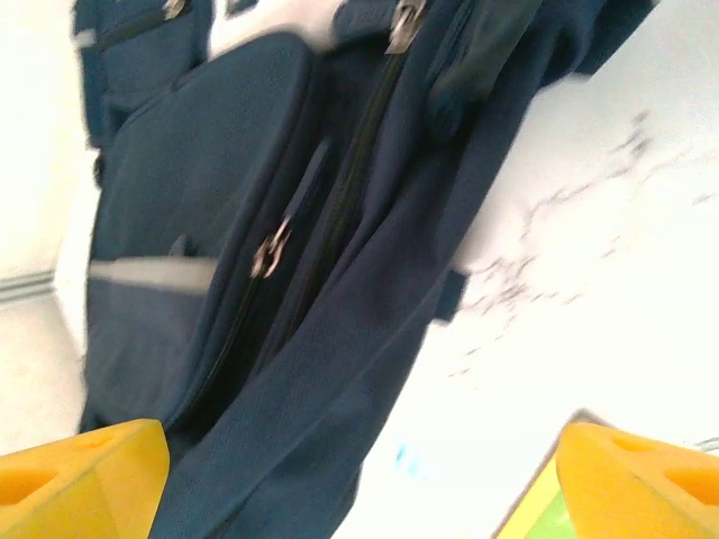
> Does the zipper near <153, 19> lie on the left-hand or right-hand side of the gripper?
Left
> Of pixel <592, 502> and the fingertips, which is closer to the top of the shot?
The fingertips
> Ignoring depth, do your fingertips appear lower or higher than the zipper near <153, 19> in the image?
Lower
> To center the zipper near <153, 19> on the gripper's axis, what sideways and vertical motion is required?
Left by 0.113 meters and up by 0.091 meters
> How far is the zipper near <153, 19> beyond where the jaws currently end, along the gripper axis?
~0.199 meters
